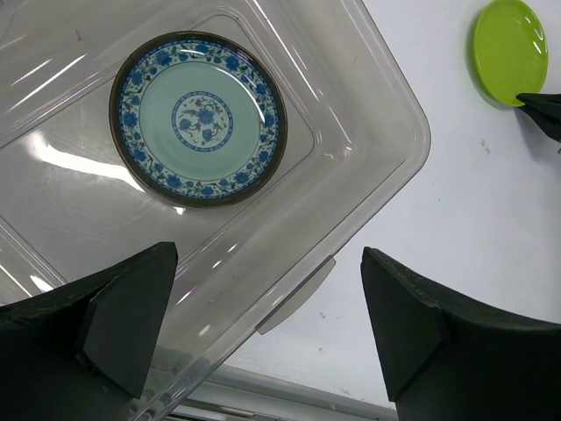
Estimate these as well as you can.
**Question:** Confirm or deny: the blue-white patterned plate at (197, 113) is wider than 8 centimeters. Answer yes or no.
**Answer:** Yes.

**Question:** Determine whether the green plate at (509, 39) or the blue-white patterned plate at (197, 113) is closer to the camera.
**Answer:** The blue-white patterned plate, I think.

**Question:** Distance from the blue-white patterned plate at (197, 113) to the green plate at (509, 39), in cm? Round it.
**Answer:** My estimate is 48 centimeters.

